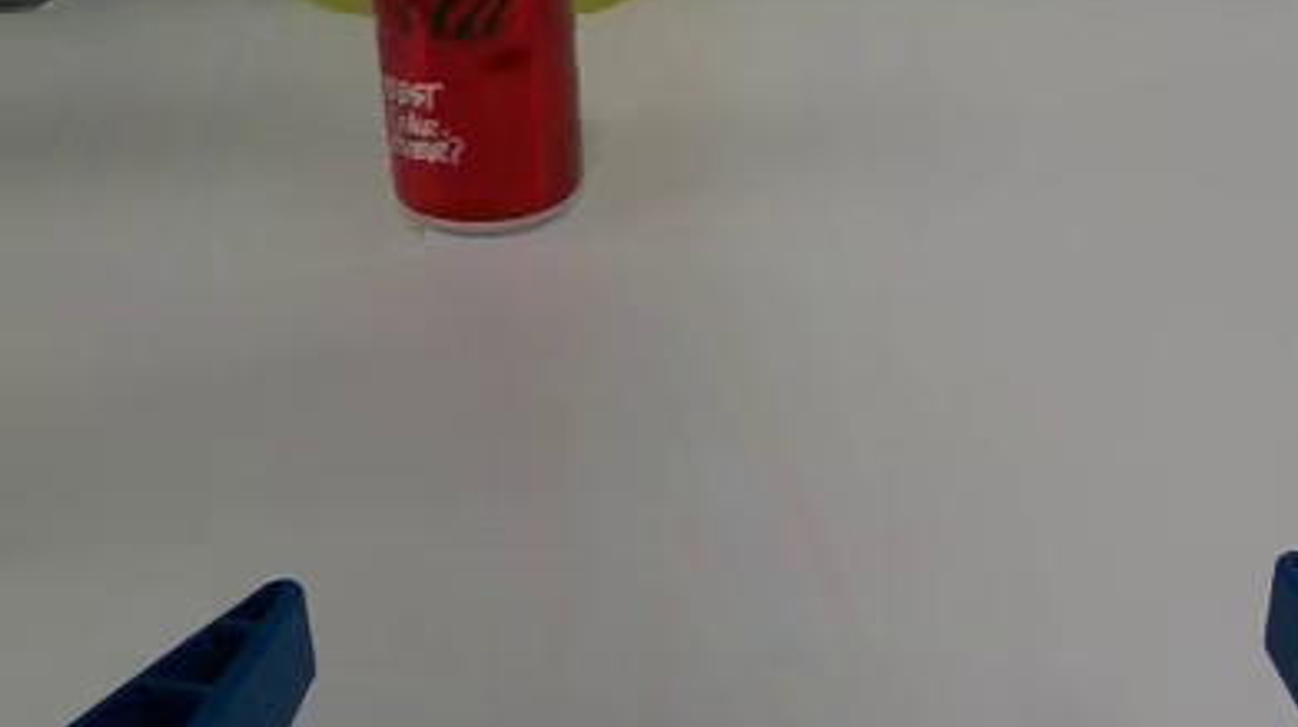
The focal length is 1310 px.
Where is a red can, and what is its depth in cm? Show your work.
Pixel: (469, 14)
Edge pixels: (376, 21), (571, 9)
Span in pixels = √((571 - 376)² + (21 - 9)²) = 195 px
True span ≈ 4.9 cm
Depth = focal length × true span / span in pixels = 1310 × 4.9 / 195 = 32.9 cm
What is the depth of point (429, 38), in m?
0.320
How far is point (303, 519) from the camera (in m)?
0.260
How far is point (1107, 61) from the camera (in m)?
0.474
